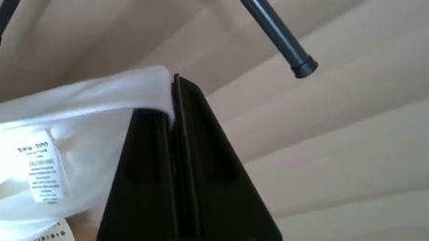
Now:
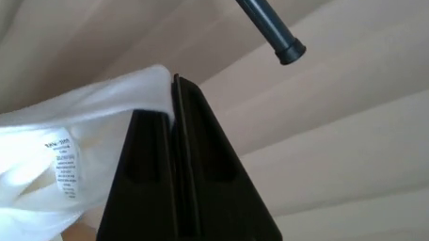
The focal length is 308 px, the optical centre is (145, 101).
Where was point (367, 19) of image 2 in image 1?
[370, 34]
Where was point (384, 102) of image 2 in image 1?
[386, 111]
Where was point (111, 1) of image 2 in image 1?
[127, 13]
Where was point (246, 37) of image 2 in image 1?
[255, 49]
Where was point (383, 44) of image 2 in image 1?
[385, 58]
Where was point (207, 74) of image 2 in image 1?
[217, 85]
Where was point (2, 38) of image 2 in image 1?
[18, 45]
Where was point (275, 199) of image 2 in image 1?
[281, 203]
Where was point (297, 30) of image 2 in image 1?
[305, 44]
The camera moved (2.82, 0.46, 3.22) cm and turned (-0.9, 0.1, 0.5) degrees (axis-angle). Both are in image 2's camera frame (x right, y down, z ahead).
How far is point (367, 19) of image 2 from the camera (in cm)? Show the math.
In image 1: (370, 34)
Lens distortion: small
Without the rotation = (370, 34) rotated by (0.9, -0.1, -0.5) degrees = (369, 27)
Shift in y = 27 − 19 = 8 px, too small to triangulate
Depth by eye ≈ 44.2 cm
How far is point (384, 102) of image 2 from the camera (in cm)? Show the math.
In image 1: (386, 111)
Lens distortion: too large to triangulate
Depth by eye ≈ 49.2 cm
